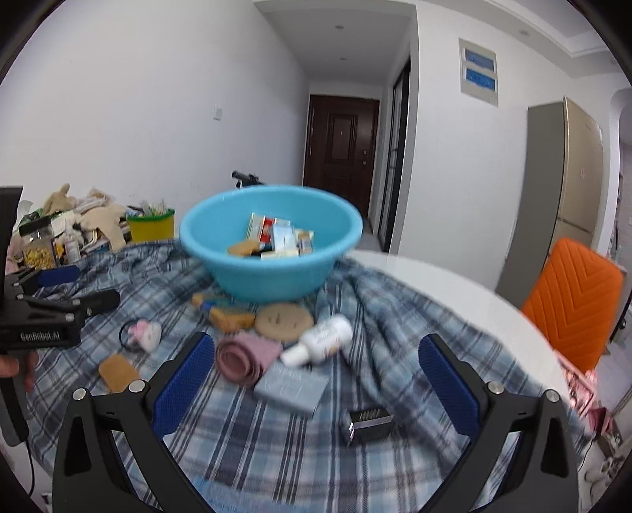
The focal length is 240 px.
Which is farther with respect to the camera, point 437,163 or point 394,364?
point 437,163

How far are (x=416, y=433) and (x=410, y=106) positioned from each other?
6.198 feet

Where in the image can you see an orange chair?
[572,304]

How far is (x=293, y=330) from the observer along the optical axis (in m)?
0.309

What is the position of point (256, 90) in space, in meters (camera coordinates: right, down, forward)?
(-0.492, -1.486, 1.639)

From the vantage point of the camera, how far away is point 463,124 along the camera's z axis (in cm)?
121.6

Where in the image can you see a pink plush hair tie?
[144, 334]

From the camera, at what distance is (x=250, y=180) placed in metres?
1.077

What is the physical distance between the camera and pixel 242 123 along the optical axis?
158.3cm

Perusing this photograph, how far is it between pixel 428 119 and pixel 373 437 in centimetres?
170.7

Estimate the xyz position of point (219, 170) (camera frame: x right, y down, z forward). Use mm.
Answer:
(-635, -631, 1455)

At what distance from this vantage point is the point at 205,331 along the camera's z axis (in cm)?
29.3

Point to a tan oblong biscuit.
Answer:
(117, 372)

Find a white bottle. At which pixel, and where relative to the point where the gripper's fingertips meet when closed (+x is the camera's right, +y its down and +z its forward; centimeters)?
[322, 339], offset (0.8, 4.7, 13.6)

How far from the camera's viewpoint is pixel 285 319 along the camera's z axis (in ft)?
1.076

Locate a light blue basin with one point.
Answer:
(273,240)

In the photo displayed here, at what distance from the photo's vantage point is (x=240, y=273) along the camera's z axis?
30.5 cm

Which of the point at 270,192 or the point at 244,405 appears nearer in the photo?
the point at 244,405

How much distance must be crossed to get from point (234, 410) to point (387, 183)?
3142 millimetres

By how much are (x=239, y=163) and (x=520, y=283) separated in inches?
91.02

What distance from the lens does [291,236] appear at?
0.431 m

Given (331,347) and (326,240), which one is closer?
(331,347)

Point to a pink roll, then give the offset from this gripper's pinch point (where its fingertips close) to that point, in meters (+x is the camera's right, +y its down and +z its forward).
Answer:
(241, 357), offset (-0.075, 0.057, 0.096)
